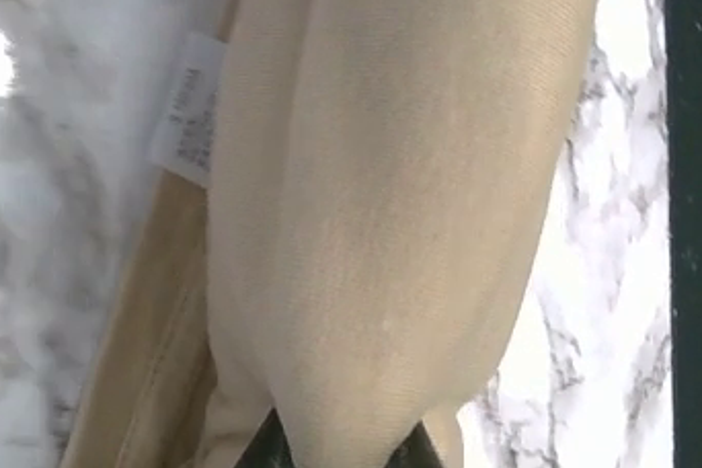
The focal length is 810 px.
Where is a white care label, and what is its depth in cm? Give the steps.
Location: (183, 144)
Edges: (180, 176), (197, 33)
Apparent span = sqrt((197 - 180)**2 + (176 - 33)**2) = 144 px
Actual span ~ 3.0 cm
Distance from the camera = focal length * actual span / apparent span = 810 * 3.0 / 144 = 16.9 cm
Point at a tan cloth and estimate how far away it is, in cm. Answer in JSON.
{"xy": [411, 37], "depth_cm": 11.6}
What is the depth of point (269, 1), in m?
0.134
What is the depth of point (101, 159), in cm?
15.6
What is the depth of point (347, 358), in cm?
11.1
